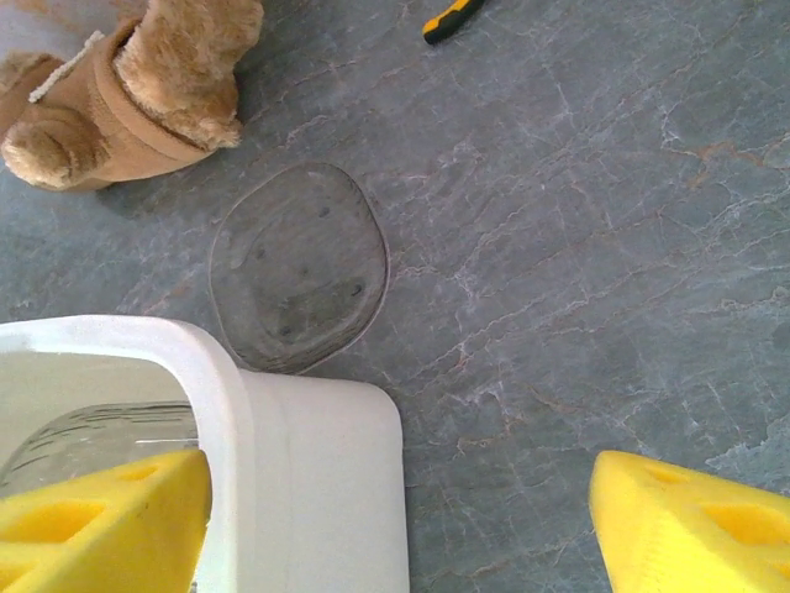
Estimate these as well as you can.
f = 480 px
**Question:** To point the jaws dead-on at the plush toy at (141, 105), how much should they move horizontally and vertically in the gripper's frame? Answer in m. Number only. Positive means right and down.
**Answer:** -0.181, -0.044

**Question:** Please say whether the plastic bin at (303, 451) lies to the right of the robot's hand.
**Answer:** No.

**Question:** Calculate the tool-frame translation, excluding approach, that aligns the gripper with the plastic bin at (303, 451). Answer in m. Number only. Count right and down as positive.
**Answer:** -0.042, 0.080

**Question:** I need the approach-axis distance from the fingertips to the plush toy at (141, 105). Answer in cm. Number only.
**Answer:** 28.9

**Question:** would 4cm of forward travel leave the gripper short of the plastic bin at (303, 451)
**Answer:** Yes.

